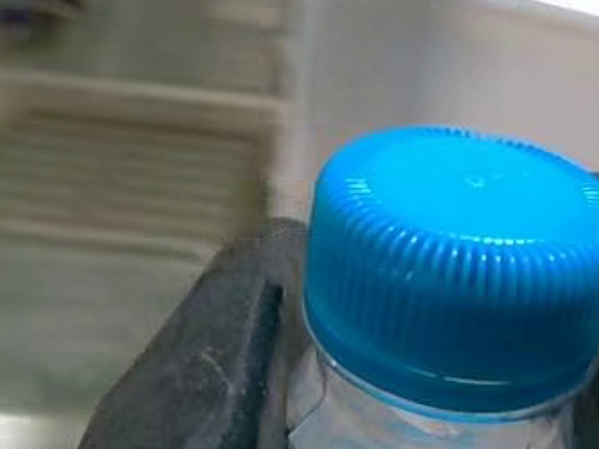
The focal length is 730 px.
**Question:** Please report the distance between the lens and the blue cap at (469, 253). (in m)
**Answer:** 0.059 m

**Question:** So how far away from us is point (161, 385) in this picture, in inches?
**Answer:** 2.5 in

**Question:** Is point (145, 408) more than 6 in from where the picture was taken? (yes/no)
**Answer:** No

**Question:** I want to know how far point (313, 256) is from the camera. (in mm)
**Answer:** 72 mm

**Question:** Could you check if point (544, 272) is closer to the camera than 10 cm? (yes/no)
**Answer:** Yes

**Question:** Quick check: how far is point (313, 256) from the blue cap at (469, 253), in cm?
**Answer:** 1.8 cm

